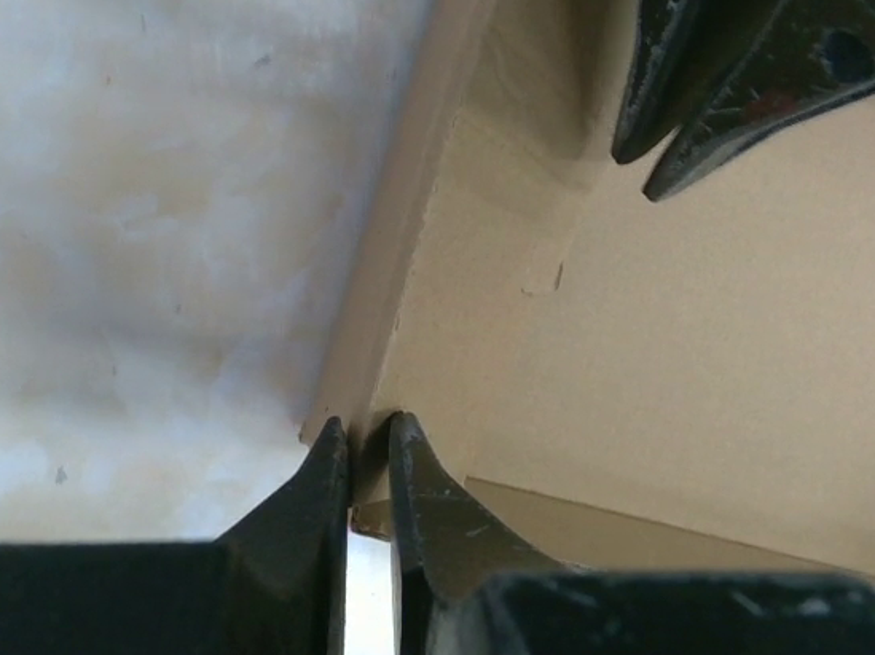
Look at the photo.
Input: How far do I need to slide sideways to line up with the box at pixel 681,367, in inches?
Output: 4 inches right
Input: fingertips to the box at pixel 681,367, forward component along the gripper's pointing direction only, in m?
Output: 0.06 metres
